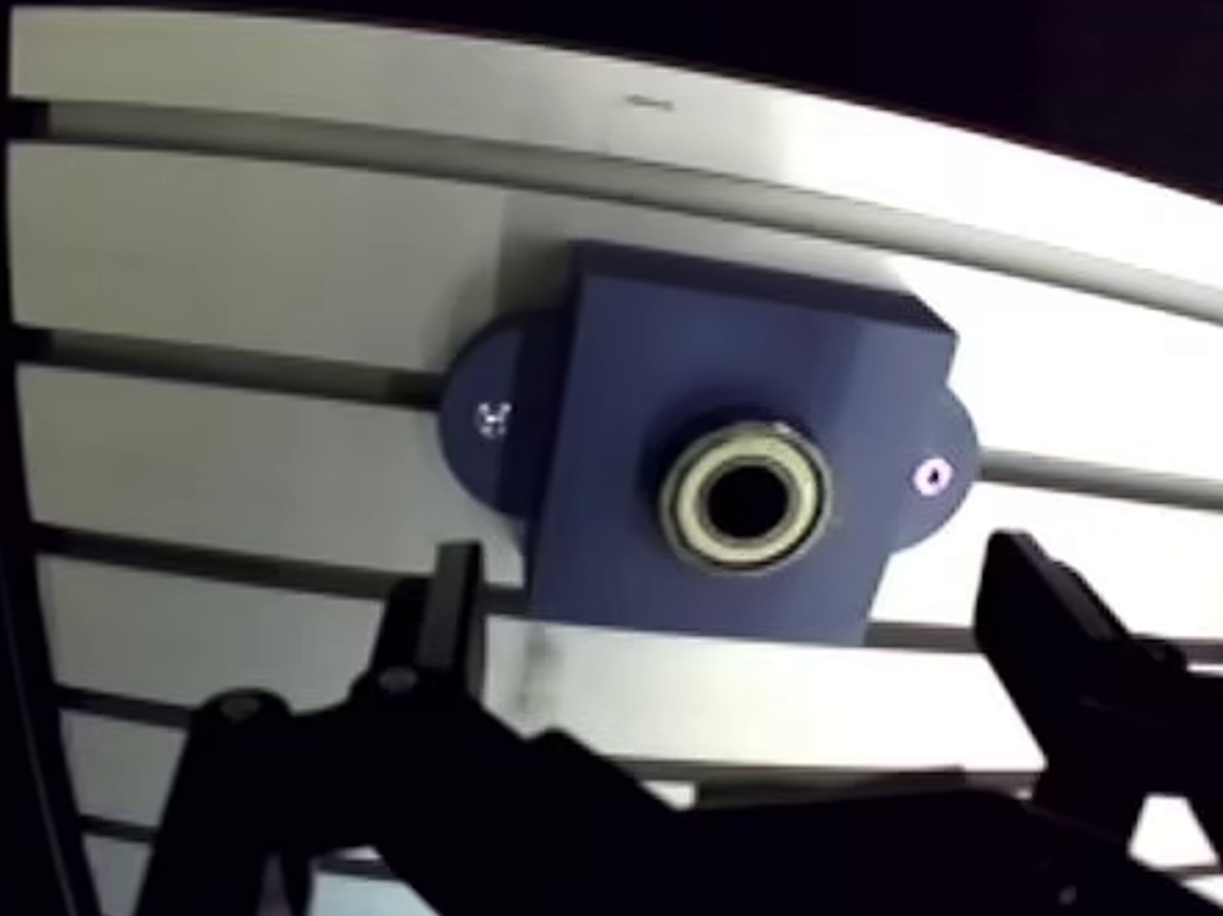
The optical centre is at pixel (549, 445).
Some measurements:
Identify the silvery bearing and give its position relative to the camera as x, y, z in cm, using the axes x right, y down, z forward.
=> 3.9, 1.1, 20.4
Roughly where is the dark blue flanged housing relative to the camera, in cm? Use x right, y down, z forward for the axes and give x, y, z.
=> 1.0, -0.6, 19.8
